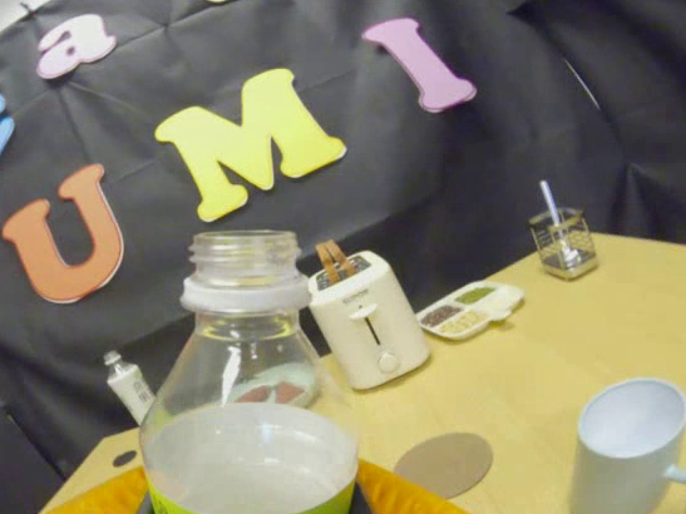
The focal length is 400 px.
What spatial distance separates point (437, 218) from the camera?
856 mm

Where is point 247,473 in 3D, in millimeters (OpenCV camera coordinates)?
(-20, 58, 80)

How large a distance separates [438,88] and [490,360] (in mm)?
697

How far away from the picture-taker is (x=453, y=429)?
1.214 ft

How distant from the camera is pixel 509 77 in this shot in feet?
2.843

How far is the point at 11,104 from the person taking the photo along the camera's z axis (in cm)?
72.4

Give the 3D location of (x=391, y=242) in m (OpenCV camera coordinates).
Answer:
(0.103, -0.036, 0.845)

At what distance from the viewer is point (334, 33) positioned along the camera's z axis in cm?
83.5

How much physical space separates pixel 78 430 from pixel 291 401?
1.004 metres

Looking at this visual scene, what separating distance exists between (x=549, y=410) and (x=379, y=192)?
61.2 centimetres

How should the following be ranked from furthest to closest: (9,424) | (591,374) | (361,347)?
(9,424) → (361,347) → (591,374)

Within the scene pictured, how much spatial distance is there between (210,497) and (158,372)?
32.46 inches

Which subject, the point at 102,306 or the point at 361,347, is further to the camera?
the point at 102,306

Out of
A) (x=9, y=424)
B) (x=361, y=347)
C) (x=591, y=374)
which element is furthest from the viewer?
(x=9, y=424)

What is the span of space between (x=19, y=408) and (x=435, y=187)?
3.808 feet

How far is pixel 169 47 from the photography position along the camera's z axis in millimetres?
792

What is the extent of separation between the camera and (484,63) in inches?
33.84

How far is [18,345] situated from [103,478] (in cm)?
46.9

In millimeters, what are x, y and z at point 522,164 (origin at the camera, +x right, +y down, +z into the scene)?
(438, -258, 876)

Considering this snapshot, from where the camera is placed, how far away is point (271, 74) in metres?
0.827

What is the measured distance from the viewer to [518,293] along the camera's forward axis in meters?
0.633
